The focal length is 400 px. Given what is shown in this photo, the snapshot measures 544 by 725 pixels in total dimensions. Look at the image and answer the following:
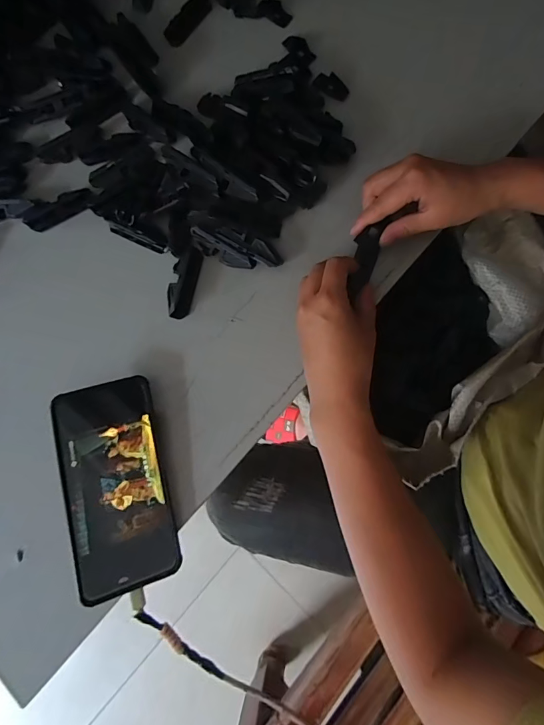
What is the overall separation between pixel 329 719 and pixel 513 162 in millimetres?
714

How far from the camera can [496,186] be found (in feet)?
1.000

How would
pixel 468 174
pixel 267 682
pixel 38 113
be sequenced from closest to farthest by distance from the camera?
pixel 468 174
pixel 38 113
pixel 267 682

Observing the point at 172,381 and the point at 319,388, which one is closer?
the point at 319,388

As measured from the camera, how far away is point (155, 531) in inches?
15.40

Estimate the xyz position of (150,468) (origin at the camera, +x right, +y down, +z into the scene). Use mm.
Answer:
(-104, 86, 392)

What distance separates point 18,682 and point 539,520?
0.446 metres

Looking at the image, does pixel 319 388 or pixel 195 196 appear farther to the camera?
pixel 195 196

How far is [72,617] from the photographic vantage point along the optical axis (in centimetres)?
41.1

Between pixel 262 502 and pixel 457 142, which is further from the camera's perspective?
pixel 262 502

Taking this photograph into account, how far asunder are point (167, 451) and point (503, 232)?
1.406ft

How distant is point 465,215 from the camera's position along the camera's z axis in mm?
324

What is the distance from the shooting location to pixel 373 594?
0.301 m

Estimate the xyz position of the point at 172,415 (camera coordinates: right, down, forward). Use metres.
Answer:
(-0.089, 0.041, 0.401)

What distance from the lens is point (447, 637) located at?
279 mm

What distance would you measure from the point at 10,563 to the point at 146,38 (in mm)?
554

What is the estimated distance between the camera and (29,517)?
0.424 metres

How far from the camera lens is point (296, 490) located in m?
0.500

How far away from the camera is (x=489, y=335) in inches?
19.99

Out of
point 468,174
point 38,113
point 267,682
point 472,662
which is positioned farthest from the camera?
point 267,682

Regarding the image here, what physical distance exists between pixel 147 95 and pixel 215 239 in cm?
19.6

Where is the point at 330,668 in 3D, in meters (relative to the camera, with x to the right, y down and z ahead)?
(0.089, 0.407, 0.645)

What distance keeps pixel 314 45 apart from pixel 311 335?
1.118 feet
